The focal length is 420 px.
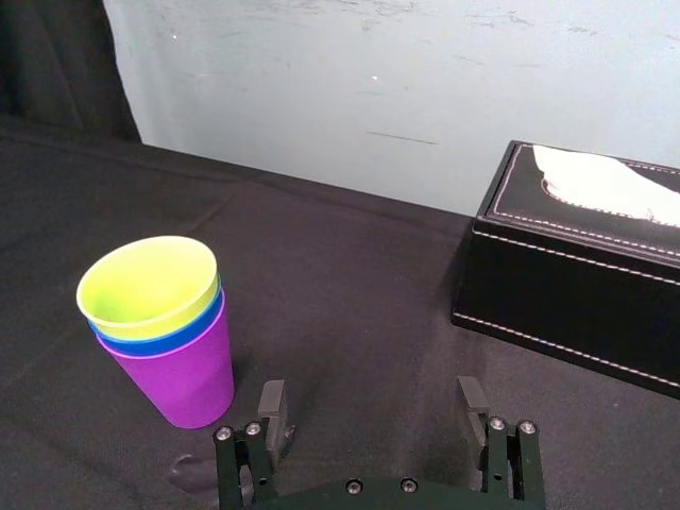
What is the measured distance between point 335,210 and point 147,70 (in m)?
0.656

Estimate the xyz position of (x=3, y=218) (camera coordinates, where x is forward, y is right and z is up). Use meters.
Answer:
(0.429, -0.352, 0.045)

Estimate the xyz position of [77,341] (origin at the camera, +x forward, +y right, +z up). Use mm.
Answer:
(302, -194, -58)

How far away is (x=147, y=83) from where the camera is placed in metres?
0.861

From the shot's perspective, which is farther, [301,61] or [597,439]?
[301,61]

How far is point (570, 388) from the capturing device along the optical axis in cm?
26.9

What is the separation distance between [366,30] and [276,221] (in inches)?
14.63

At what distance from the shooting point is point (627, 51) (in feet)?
1.622

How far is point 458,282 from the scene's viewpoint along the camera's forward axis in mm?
348

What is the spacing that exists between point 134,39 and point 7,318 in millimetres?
698

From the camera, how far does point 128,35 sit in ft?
2.649

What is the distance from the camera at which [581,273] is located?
242 mm

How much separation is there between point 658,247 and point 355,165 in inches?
22.64

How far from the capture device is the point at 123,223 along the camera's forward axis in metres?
0.419

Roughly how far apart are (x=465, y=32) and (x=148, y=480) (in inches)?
23.81

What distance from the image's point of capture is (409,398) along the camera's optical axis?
264mm

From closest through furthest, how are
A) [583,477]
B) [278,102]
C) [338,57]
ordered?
1. [583,477]
2. [338,57]
3. [278,102]

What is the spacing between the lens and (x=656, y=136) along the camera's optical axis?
0.533 meters

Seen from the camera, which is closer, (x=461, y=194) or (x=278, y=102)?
(x=461, y=194)

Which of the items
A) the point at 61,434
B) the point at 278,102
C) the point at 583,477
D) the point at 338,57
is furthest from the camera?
the point at 278,102

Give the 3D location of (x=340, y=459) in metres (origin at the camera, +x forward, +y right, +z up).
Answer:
(0.235, -0.002, -0.112)

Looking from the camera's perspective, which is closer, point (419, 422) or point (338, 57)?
point (419, 422)

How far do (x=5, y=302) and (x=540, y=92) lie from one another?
25.15 inches
